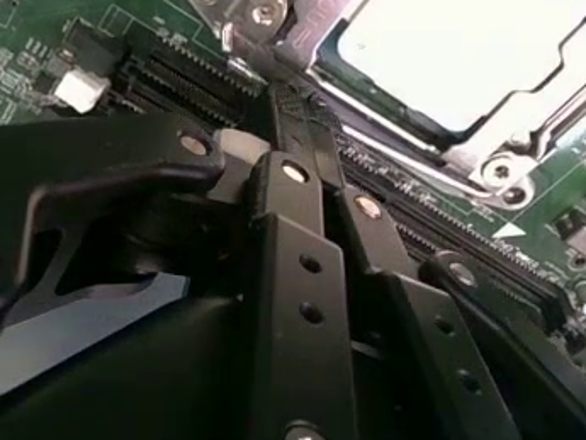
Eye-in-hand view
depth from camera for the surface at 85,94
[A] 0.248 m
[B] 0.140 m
B
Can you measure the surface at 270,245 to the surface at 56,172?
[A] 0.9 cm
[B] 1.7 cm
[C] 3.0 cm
C
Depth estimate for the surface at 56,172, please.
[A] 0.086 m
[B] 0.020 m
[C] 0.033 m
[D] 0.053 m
A
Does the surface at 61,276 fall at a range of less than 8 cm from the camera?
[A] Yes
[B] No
B
